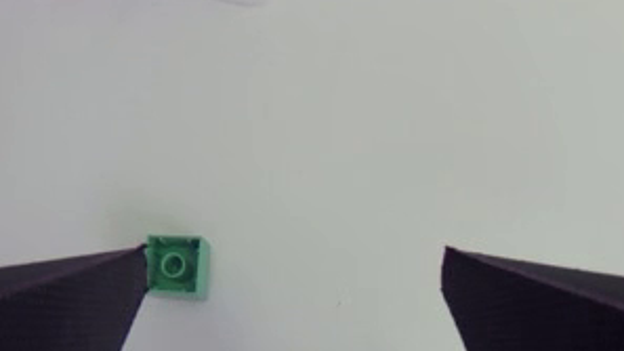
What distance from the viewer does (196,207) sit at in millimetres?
278

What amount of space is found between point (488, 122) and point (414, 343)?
14.4 centimetres

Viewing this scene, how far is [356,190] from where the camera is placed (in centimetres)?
27.7

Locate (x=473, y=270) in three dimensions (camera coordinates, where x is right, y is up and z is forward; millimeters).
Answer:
(33, -20, 94)

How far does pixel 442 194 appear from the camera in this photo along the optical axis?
274mm

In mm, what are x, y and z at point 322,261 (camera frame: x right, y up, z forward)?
(6, -48, 262)

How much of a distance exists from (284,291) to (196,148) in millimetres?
105

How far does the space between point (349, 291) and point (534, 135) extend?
15.4cm

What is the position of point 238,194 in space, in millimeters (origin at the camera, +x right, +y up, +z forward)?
(-43, -11, 279)

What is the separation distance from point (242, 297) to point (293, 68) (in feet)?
0.498

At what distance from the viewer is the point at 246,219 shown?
0.273 metres

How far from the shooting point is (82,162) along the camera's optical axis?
0.292 meters

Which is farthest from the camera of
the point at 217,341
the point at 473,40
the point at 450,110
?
the point at 473,40

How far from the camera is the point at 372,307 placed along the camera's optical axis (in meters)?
0.251

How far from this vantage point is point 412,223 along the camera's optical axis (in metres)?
0.268

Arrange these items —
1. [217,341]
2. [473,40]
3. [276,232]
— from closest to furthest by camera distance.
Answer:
[217,341]
[276,232]
[473,40]

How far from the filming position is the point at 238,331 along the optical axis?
0.249 m

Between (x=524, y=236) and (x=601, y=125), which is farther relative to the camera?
(x=601, y=125)

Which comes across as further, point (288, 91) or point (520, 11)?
point (520, 11)

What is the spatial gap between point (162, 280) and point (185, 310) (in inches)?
0.86

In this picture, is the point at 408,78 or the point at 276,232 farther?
the point at 408,78

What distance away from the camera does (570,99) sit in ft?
0.964

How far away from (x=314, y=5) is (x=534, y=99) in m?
0.171
